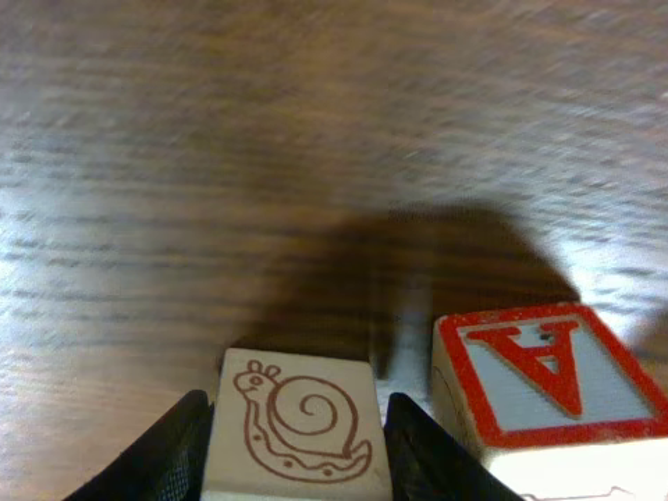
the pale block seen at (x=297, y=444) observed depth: 7.6 centimetres
